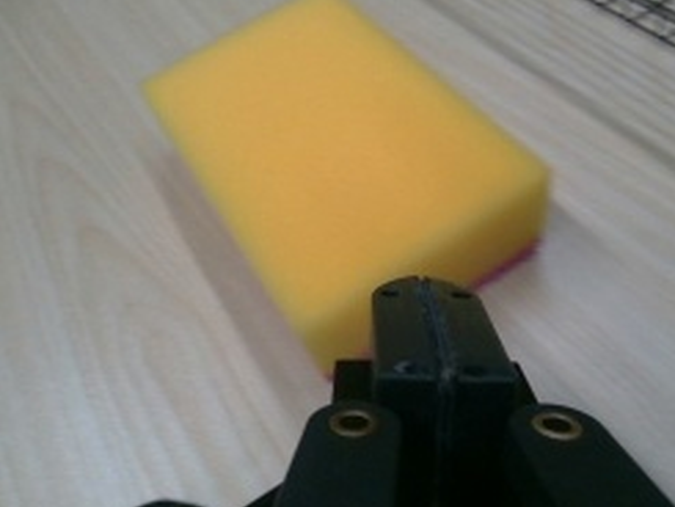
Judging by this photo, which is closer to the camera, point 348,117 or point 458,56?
point 348,117

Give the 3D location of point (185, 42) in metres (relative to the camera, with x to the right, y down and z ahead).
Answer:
(-0.060, -0.084, 0.245)

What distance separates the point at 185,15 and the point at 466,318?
0.217 meters

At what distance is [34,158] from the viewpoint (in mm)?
227

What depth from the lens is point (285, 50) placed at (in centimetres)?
17.7

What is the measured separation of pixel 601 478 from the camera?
2.30 inches

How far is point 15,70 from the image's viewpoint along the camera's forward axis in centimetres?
26.1

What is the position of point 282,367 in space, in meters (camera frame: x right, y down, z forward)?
(-0.014, 0.030, 0.158)

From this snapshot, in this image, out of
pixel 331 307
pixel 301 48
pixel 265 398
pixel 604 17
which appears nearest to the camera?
pixel 331 307

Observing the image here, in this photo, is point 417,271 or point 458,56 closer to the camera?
point 417,271

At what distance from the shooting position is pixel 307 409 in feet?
0.493

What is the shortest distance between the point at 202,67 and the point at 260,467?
0.376ft

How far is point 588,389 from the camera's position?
0.138m

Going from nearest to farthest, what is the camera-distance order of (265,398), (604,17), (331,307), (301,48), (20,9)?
(331,307) < (265,398) < (301,48) < (604,17) < (20,9)

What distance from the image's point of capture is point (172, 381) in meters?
0.163

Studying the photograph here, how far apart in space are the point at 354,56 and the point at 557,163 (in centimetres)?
6.7

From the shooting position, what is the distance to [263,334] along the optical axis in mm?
165

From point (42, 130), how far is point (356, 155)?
14.6cm

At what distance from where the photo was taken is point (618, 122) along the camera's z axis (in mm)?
178

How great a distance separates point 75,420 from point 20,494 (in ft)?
0.072

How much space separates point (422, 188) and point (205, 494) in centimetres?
9.1

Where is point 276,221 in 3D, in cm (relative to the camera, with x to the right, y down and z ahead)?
(-1.4, -0.7, 14.4)

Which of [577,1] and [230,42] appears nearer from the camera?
[230,42]
